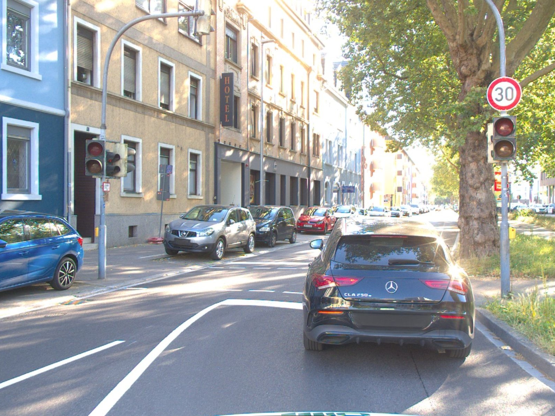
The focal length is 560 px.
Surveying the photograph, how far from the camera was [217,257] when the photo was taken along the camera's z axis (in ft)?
56.4

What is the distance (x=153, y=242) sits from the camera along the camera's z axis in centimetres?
2168

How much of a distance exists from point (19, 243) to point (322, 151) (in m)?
38.5

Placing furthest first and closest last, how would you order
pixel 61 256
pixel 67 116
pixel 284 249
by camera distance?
1. pixel 284 249
2. pixel 67 116
3. pixel 61 256

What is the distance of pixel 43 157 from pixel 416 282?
14.4m

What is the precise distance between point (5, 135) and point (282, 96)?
2382 centimetres

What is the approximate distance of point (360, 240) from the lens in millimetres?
5608

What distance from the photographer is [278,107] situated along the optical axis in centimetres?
3640

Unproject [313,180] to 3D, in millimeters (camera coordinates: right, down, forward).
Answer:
(2828, -2092, 44256)

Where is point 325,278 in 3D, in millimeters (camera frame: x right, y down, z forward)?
(456, 639, 5333)

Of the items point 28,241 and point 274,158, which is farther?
point 274,158

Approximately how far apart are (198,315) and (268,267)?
672 centimetres

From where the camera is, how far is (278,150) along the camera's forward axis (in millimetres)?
36695

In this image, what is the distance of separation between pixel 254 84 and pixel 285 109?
5.92 m

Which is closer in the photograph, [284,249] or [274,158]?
[284,249]

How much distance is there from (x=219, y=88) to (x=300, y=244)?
29.5ft

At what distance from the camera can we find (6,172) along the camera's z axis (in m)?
15.4

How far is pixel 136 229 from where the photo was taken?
21.2 meters

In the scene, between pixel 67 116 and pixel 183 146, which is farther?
pixel 183 146

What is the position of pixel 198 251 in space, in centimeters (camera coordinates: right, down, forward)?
(-234, 125, 1677)

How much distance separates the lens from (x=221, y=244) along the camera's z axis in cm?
1734

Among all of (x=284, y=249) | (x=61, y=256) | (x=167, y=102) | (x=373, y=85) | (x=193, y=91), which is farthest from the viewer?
(x=373, y=85)

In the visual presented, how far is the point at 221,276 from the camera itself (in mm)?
13237
